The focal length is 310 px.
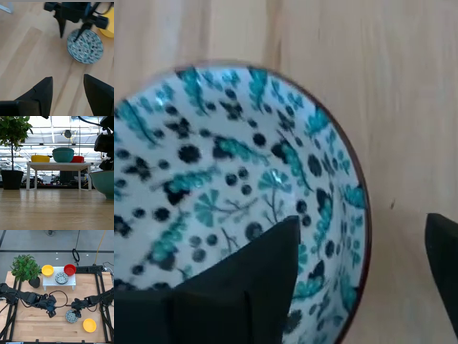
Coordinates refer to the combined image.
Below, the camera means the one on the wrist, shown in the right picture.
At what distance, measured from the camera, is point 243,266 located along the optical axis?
6.8 centimetres

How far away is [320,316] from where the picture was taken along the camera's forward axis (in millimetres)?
103

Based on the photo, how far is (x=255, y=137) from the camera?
5.44 inches

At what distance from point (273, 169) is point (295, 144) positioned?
24 millimetres

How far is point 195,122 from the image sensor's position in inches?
5.38

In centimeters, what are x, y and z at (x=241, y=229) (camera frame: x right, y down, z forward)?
(-2.0, 2.7, 14.9)

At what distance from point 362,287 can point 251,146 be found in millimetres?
83

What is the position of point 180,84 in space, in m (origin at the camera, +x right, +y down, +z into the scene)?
(-0.039, -0.033, 0.124)

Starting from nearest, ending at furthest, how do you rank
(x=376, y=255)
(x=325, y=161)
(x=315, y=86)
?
(x=325, y=161) < (x=376, y=255) < (x=315, y=86)

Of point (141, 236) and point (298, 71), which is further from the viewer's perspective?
point (298, 71)

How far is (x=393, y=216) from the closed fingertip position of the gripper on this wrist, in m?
0.036

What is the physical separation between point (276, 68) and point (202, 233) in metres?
0.097

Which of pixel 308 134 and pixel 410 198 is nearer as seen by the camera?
pixel 308 134

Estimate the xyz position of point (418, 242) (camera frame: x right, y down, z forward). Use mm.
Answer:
(58, 31, 128)

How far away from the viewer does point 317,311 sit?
4.28 inches

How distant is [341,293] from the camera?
0.093 m

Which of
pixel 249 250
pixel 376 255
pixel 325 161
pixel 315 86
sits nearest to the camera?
pixel 249 250

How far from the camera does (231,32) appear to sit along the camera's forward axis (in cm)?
19.3

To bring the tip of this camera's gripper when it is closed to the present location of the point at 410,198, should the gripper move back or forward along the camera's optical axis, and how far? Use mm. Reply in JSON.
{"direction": "forward", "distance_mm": 27}

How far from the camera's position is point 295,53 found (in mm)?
174

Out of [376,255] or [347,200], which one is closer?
[347,200]

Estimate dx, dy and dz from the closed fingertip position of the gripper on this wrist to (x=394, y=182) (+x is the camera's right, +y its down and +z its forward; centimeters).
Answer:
(2.4, -1.4, 3.1)

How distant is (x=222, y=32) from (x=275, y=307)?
172 millimetres

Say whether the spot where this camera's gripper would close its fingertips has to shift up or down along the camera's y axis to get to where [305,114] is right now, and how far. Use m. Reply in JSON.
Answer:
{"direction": "up", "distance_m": 0.039}

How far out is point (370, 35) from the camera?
0.160 m

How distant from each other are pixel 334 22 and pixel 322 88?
1.61 inches

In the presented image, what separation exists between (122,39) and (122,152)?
0.129 m
